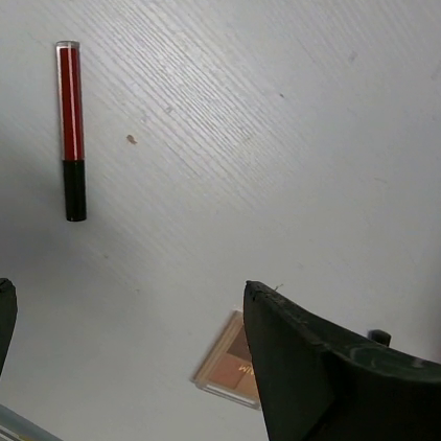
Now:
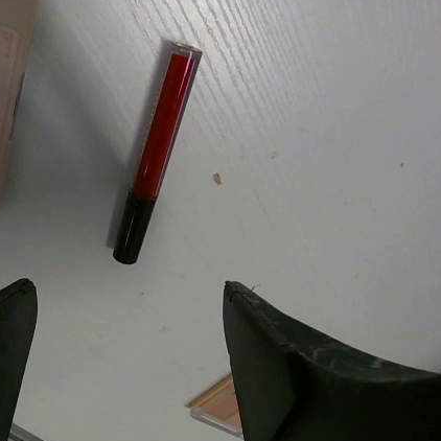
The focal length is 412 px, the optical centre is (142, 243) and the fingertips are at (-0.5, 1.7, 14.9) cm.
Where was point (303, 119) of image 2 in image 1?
[179, 77]
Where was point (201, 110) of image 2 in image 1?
[97, 87]
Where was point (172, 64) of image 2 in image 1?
[61, 56]
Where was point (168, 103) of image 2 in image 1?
[66, 83]
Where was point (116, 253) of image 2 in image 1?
[67, 214]
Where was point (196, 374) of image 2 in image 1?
[188, 340]
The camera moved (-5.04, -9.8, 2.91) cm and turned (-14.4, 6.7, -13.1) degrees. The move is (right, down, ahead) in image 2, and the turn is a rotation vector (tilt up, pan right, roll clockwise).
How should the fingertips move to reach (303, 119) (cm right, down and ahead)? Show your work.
Same point in image 1: (179, 77)
Lens distortion: small
With the camera's turn undone = (179, 77) rotated by (14.4, -6.7, 13.1) degrees = (187, -47)
Disparity in y = -47 - 119 = -166 px
Pixels from centre = -47 - 243 = -290 px
Depth = (focal length * move down - pixels from centre * move ahead) / disparity = (412 * (-9.8) - (-290) * 2.91) / (-166) = (-4037.6 - (-843.9)) / (-166) = -3193.7 / (-166) = 19.2 cm
Right of the camera = (x - centre x) * depth / focal length = (303 - 142) * 19.2 / 412 = 7.5 cm
Down from the camera = (y - centre y) * depth / focal length = (119 - 243) * 19.2 / 412 = -5.8 cm
Offset = (right, down, depth) - fingertips = (7.5, -5.8, 19.2) - (-0.5, 1.7, 14.9) = (8.0, -7.5, 4.3) cm
Between the fingers? no
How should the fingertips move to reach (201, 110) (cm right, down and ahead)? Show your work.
Same point in image 1: (97, 87)
Lens distortion: small
With the camera's turn undone = (97, 87) rotated by (14.4, -6.7, 13.1) degrees = (93, -64)
Disparity in y = -64 - 110 = -174 px
Pixels from centre = -64 - 243 = -307 px
Depth = (focal length * move down - pixels from centre * move ahead) / disparity = (412 * (-9.8) - (-307) * 2.91) / (-174) = (-4037.6 - (-893.37)) / (-174) = -3144.23 / (-174) = 18.1 cm
Right of the camera = (x - centre x) * depth / focal length = (201 - 142) * 18.1 / 412 = 2.6 cm
Down from the camera = (y - centre y) * depth / focal length = (110 - 243) * 18.1 / 412 = -5.8 cm
Offset = (right, down, depth) - fingertips = (2.6, -5.8, 18.1) - (-0.5, 1.7, 14.9) = (3.1, -7.5, 3.2) cm
Between the fingers? no
